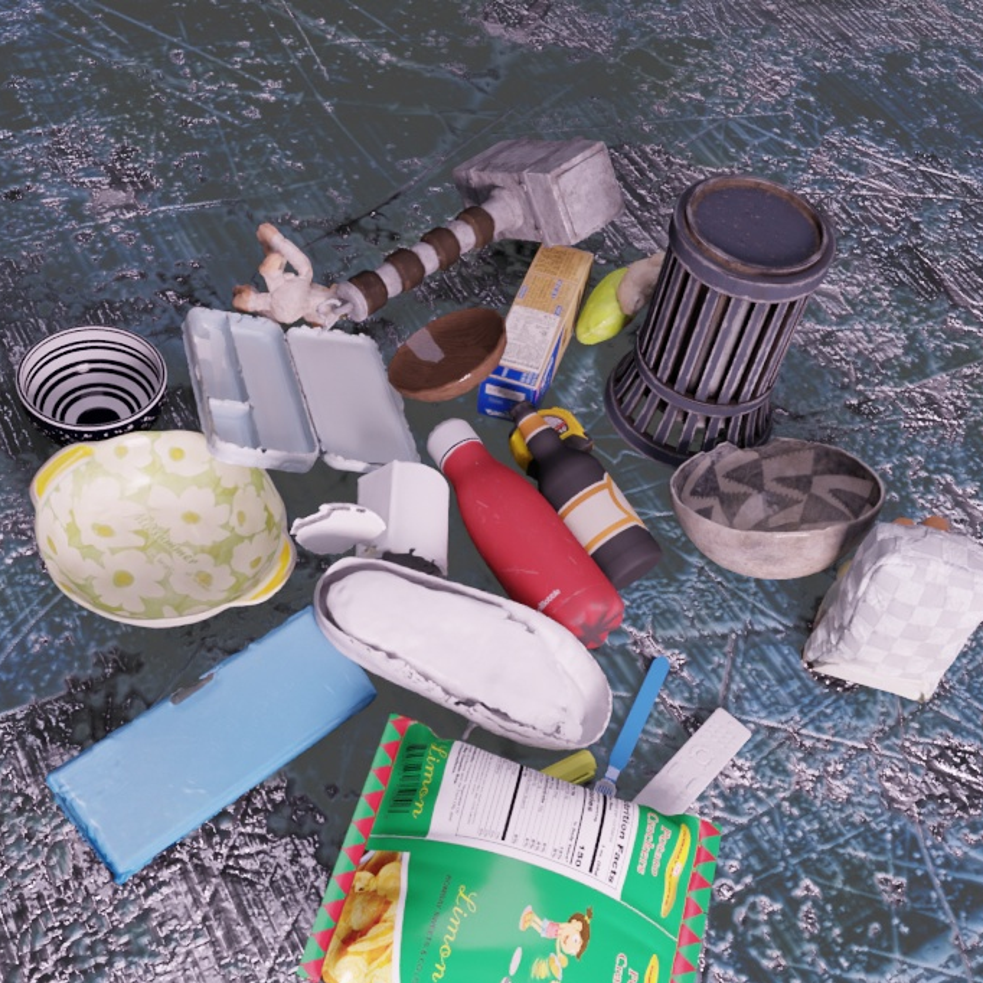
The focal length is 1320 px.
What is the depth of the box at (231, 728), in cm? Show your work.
Opposite edges: (81, 834), (338, 650)
Real size: about 23.1 cm
Size in pixels = sqrt((338 - 81)^2 + (834 - 650)^2) = 316 px
Depth = focal length * real size / size in pixels = 1320 * 23.1 / 316 = 96.5 cm
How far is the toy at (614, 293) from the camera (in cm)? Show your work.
Opposite edges: (662, 251), (580, 343)
Real size: about 11.9 cm
Size in pixels = sqrt((662 - 580)^2 + (343 - 251)^2) = 123 px
Depth = focal length * real size / size in pixels = 1320 * 11.9 / 123 = 127.7 cm
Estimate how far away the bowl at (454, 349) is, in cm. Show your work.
Opposite edges: (398, 391), (504, 318)
Real size: about 11.5 cm
Size in pixels = sqrt((504 - 398)^2 + (391 - 318)^2) = 129 px
Depth = focal length * real size / size in pixels = 1320 * 11.5 / 129 = 117.7 cm
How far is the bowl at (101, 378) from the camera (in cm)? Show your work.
Opposite edges: (16, 384), (167, 384)
Real size: about 12.9 cm
Size in pixels = 167 - 16 = 151 px
Depth = focal length * real size / size in pixels = 1320 * 12.9 / 151 = 112.8 cm
